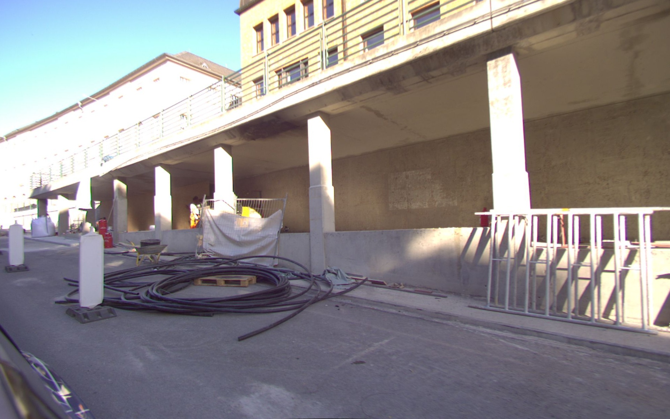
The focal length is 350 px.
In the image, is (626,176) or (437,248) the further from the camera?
(626,176)

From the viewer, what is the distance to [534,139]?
9.49 meters

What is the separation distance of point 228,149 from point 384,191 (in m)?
5.52

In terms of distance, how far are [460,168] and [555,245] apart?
5909mm

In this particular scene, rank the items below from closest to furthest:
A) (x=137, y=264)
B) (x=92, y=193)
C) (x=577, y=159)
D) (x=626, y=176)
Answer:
(x=626, y=176) → (x=577, y=159) → (x=137, y=264) → (x=92, y=193)

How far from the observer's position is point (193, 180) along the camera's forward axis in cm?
1812

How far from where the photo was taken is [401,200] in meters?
12.1

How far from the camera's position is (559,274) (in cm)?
483

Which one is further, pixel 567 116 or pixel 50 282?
pixel 567 116

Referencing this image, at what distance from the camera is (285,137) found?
1078cm

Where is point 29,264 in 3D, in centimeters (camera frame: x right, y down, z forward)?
(-905, 165, 1050)

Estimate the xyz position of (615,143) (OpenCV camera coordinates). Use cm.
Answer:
(685, -151, 834)

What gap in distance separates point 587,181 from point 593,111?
5.51 feet

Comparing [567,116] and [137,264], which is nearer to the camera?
[567,116]

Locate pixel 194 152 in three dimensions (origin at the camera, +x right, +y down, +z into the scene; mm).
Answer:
(-4553, -1828, 11687)

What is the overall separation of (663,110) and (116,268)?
14.0 metres

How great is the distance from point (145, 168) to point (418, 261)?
12218 millimetres

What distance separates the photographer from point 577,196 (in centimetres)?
883

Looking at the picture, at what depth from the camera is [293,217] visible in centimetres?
1547

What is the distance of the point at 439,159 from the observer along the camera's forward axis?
1123 cm

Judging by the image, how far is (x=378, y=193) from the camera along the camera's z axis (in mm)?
12661

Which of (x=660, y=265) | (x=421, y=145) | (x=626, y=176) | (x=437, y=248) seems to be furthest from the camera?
(x=421, y=145)

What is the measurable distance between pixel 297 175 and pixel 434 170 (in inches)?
247
